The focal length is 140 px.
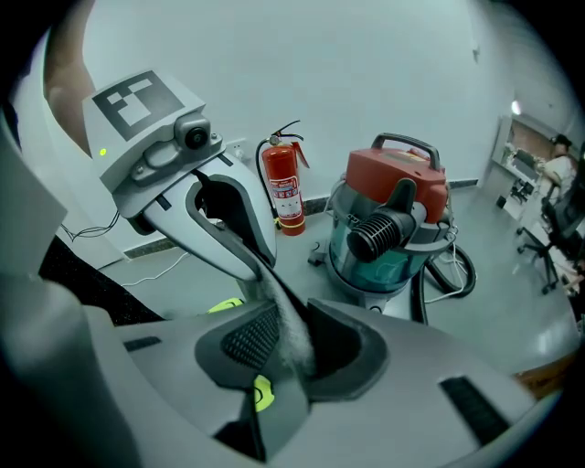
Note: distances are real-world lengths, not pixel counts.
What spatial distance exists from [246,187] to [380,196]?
20.0 cm

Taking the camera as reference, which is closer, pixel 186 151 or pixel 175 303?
pixel 186 151

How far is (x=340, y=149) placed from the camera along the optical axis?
0.56 meters

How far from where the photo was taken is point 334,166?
24.35 inches

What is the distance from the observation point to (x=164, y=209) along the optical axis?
0.247ft

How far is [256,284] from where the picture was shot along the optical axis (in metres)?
0.10

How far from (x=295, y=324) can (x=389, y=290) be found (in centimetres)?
38.4

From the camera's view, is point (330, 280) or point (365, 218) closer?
point (365, 218)

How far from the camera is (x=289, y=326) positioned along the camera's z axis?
0.09 m

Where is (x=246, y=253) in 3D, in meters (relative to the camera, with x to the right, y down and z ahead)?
(-0.035, 0.017, 0.102)

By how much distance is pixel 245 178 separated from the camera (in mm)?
114

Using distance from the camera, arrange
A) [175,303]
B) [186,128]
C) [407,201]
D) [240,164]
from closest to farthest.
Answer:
[186,128] < [240,164] < [407,201] < [175,303]

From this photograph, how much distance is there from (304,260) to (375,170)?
1.484ft

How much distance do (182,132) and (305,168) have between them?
59.9 cm

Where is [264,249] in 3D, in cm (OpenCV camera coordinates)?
(-2.3, 1.5, 11.0)

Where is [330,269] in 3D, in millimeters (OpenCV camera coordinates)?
(132, 129, 460)

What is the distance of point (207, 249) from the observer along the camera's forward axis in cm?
8.5

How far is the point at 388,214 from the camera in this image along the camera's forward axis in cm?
15.8

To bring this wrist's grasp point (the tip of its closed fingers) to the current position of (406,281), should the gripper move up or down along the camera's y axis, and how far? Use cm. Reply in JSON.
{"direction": "down", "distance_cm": 8.9}

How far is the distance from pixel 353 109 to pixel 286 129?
0.32 metres

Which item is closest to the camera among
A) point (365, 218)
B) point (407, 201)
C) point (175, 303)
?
point (407, 201)

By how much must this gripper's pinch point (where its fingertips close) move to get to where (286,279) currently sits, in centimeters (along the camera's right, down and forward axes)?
(-1.6, 13.3, 41.8)

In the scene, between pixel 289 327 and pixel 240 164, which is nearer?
pixel 289 327

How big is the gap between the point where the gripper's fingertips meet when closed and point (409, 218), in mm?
191

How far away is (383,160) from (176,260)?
0.99 meters

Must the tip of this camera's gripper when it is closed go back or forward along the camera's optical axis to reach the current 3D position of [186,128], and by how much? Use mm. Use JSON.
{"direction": "back", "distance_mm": 40}

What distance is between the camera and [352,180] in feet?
0.78
